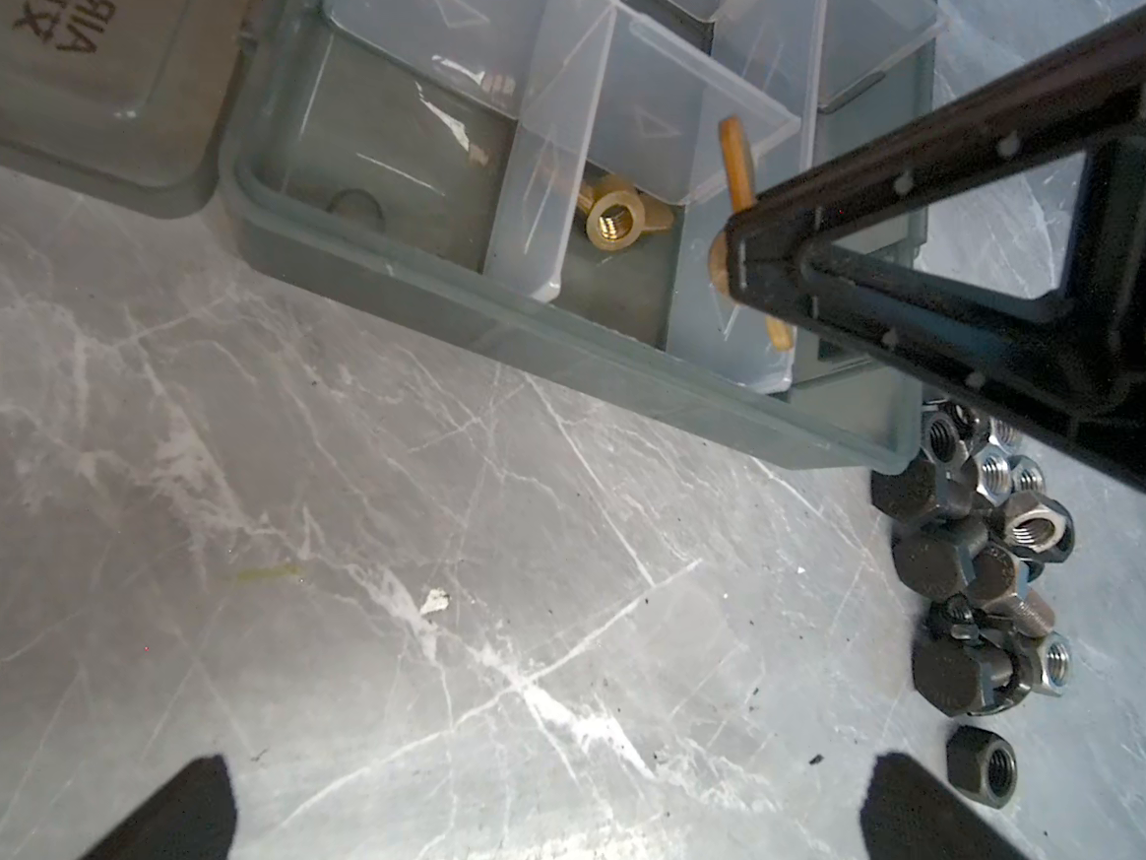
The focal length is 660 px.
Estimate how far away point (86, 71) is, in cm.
13.8
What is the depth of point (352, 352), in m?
0.18
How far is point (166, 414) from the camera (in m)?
0.15
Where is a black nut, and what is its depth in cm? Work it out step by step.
Pixel: (980, 759)
Endpoints: (946, 752), (1016, 780)
Size in pixels = √((1016 − 946)² + (780 − 752)²) = 75 px
True size ≈ 3.0 cm
Depth = focal length × true size / size in pixels = 660 × 3.0 / 75 = 26.4 cm
